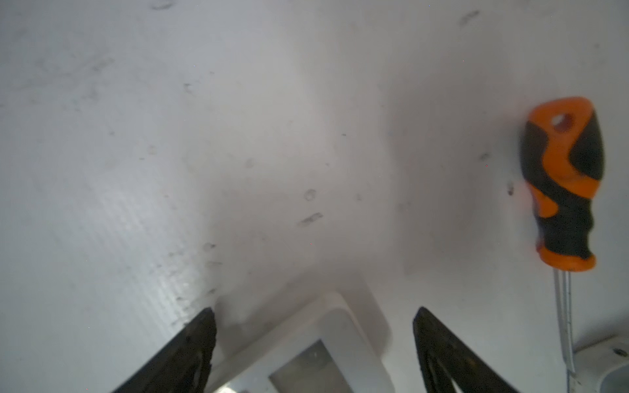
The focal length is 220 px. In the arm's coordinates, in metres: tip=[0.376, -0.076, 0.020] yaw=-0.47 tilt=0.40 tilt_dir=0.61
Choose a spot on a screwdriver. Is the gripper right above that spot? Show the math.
Screwdriver: at (562, 162)
Spot straight below the gripper: (306, 302)
Offset right in the image: about 0.116 m
Offset up in the image: about 0.061 m
Image right, in the arm's axes = (cos(yaw), sin(yaw)) = (cos(-0.47), sin(-0.47)) = (0.892, -0.453)
Image up, in the arm's axes = (-sin(yaw), cos(yaw)) = (0.453, 0.892)
Move = offset right * image right + offset up * image up = 0.116 * (0.892, -0.453) + 0.061 * (0.453, 0.892) = (0.131, 0.002) m
New position = tip + move = (0.376, -0.076) + (0.131, 0.002) = (0.507, -0.074) m
Distance to move = sqrt(0.131^2 + 0.002^2) = 0.131 m
Lined up (within 0.02 m)? 0.131 >= 0.02, so no
